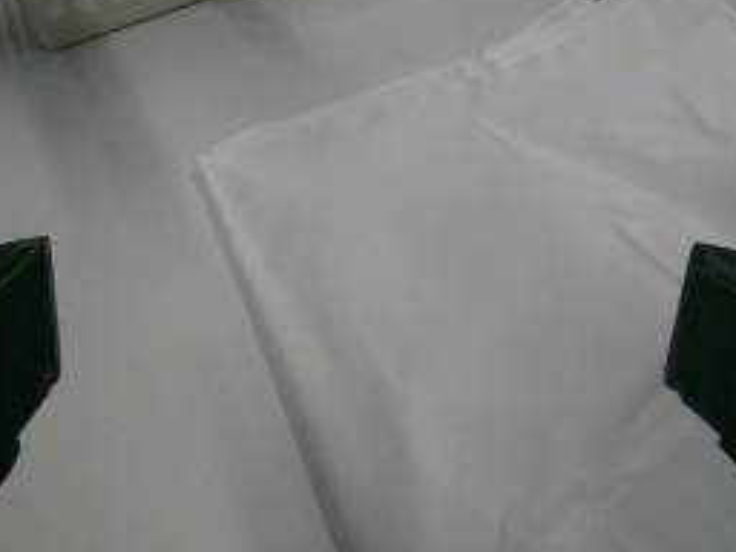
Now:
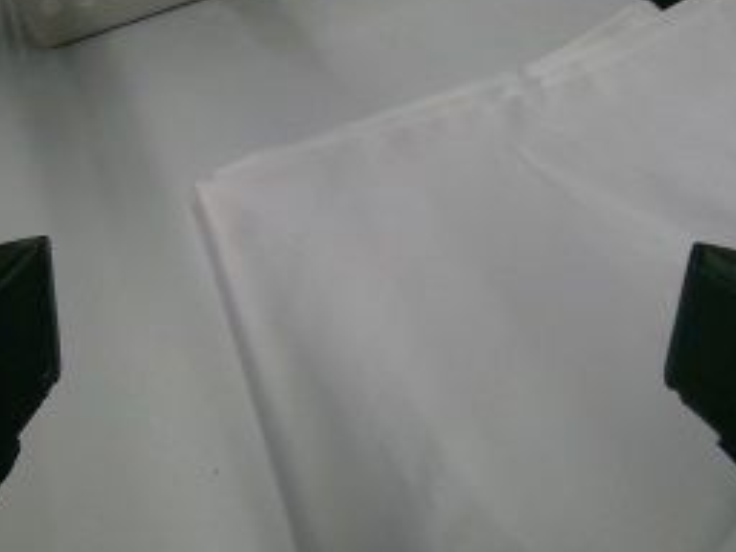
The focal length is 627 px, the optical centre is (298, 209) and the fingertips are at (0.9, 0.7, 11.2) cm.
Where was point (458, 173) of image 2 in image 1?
[428, 141]
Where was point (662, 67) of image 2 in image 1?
[599, 47]
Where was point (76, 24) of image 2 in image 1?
[78, 27]
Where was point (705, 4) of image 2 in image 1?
out of view
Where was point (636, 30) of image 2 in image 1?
[576, 17]
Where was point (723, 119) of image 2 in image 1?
[650, 88]
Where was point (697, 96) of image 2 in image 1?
[628, 70]
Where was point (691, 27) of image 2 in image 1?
[622, 13]
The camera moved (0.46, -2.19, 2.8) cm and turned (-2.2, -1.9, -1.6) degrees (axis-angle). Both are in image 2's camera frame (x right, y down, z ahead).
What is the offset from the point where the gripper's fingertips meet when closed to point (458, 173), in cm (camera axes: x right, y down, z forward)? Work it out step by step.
In image 1: (428, 141)
Lens distortion: small
Corrected for the turn = (428, 141) rotated by (2.2, 1.9, 1.6) degrees = (453, 120)
Parallax in y = 120 - 173 = -53 px
Pixels from centre = 120 - 209 = -89 px
Depth = (focal length · move down - pixels from centre · move ahead) / parallax = (627 · (-2.19) - (-89) · 2.8) / (-53) = (-1373.13 - (-249.2)) / (-53) = -1123.93 / (-53) = 21.2 cm
Right of the camera = (x - centre x) · depth / focal length = (458 - 298) · 21.2 / 627 = 5.4 cm
Down from the camera = (y - centre y) · depth / focal length = (173 - 209) · 21.2 / 627 = -1.2 cm
From the fingertips = (right, down, depth) - fingertips = (5.4, -1.2, 21.2) - (0.9, 0.7, 11.2) = (4.5, -1.9, 10.0) cm
Between the fingers? no
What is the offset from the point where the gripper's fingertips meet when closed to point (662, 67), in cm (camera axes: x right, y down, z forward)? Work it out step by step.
In image 1: (599, 47)
Lens distortion: small
Corrected for the turn = (599, 47) rotated by (2.2, 1.9, 1.6) degrees = (633, 27)
Parallax in y = 27 - 67 = -40 px
Pixels from centre = 27 - 209 = -182 px
Depth = (focal length · move down - pixels from centre · move ahead) / parallax = (627 · (-2.19) - (-182) · 2.8) / (-40) = (-1373.13 - (-509.6)) / (-40) = -863.53 / (-40) = 21.6 cm
Right of the camera = (x - centre x) · depth / focal length = (662 - 298) · 21.6 / 627 = 12.5 cm
Down from the camera = (y - centre y) · depth / focal length = (67 - 209) · 21.6 / 627 = -4.9 cm
From the fingertips = (right, down, depth) - fingertips = (12.5, -4.9, 21.6) - (0.9, 0.7, 11.2) = (11.6, -5.6, 10.4) cm
Between the fingers? no
